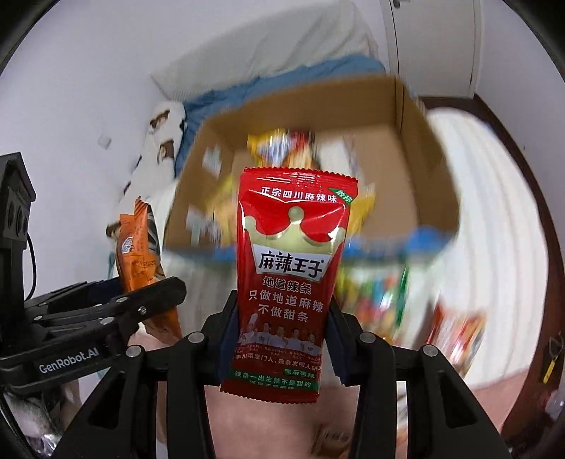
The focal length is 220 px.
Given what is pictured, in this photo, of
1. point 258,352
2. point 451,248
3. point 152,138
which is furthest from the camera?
point 152,138

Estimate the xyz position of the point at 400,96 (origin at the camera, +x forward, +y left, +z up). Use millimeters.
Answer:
(228, -175, 211)

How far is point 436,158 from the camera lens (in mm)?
175

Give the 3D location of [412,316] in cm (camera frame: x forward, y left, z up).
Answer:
(22.9, -17.0, -9.6)

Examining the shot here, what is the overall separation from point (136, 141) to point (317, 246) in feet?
5.079

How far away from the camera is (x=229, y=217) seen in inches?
12.65

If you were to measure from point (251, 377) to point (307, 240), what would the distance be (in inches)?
2.83

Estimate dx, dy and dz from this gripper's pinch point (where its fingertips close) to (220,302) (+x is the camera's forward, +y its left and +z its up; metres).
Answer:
(0.209, 0.098, -0.063)

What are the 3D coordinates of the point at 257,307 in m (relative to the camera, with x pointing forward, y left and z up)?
(0.098, 0.011, -0.031)

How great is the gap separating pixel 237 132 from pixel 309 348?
1.327 feet

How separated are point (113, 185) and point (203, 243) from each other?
1089 millimetres

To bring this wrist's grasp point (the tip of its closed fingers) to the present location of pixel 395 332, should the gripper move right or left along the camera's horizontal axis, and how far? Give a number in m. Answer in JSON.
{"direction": "right", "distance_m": 0.146}

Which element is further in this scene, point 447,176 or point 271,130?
point 271,130

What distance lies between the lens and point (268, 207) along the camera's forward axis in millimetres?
99

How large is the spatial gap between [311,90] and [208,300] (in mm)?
388

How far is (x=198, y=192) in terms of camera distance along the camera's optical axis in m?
0.343

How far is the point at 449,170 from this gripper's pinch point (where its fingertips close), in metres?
0.194

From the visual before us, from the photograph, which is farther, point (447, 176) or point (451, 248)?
point (451, 248)

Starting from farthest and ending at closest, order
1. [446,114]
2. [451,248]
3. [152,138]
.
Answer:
[152,138] → [446,114] → [451,248]

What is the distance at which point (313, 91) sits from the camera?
0.284m

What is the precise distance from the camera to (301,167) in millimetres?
329

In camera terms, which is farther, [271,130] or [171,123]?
[171,123]

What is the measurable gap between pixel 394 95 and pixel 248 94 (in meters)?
1.217

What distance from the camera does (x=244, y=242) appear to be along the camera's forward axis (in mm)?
102

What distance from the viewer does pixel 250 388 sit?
0.293 ft

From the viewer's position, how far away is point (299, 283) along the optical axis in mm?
99

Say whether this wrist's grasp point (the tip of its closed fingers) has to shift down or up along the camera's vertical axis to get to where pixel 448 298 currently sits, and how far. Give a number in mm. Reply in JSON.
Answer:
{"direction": "down", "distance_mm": 38}
